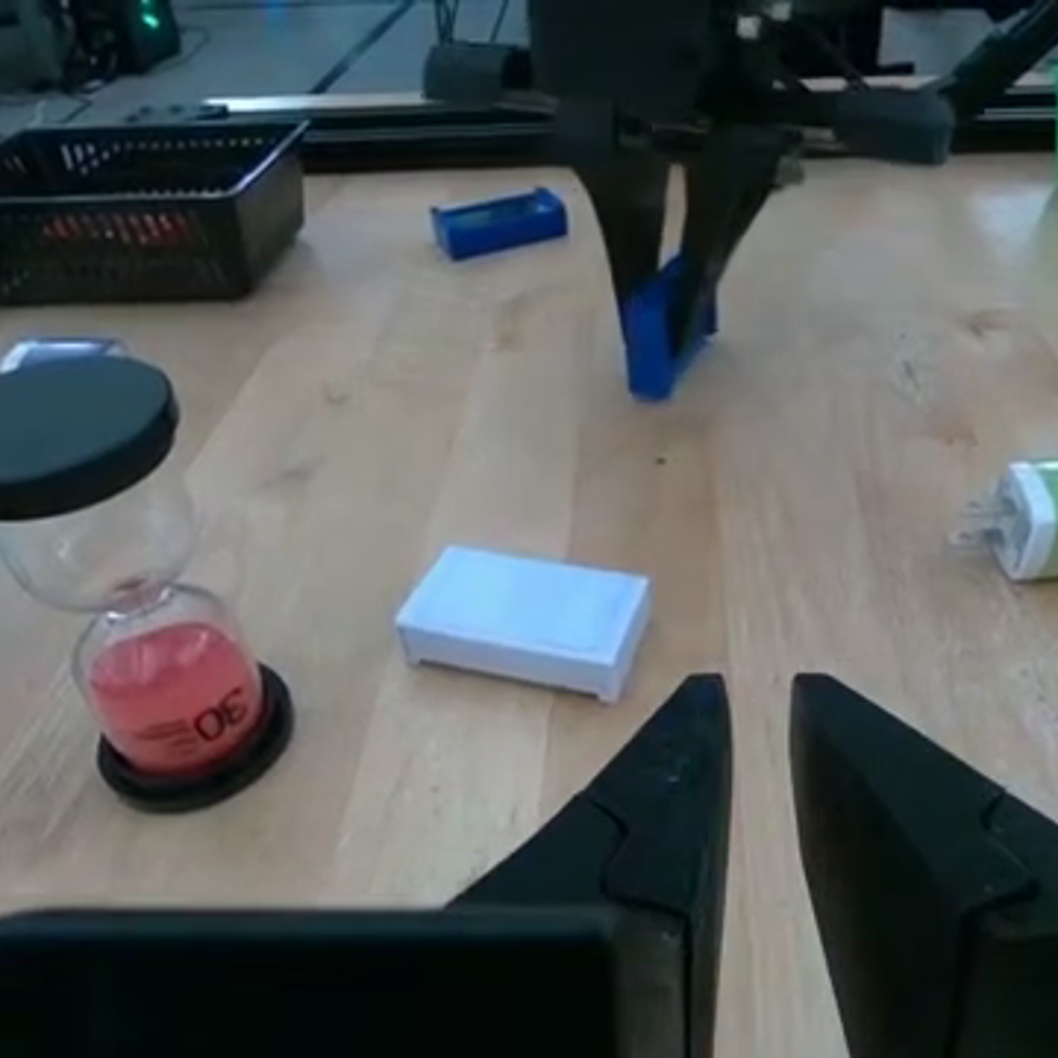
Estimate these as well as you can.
| est. length of the white block | 6.3cm |
| distance from the white block at (527, 618) to the red-sand hourglass at (39, 451) | 11.6cm |
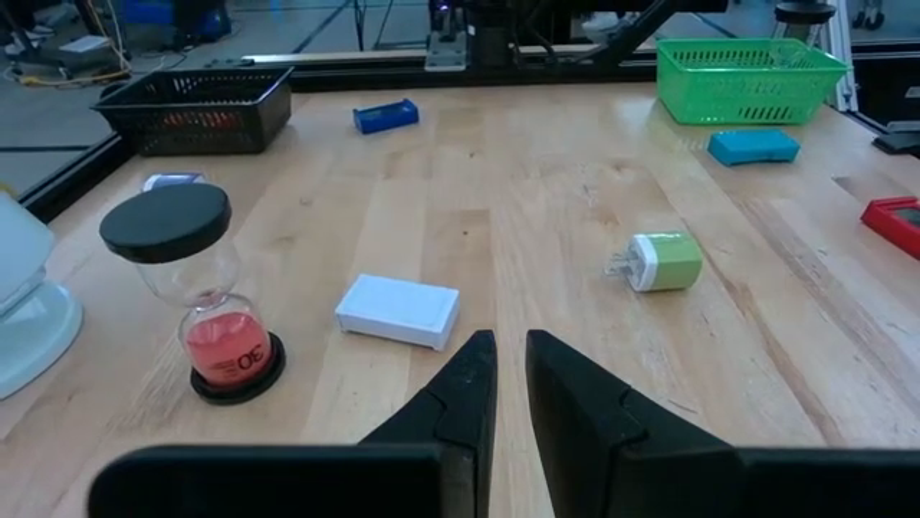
| distance from the white block at (397, 310) to the red sand timer at (164, 229) | 11.5cm |
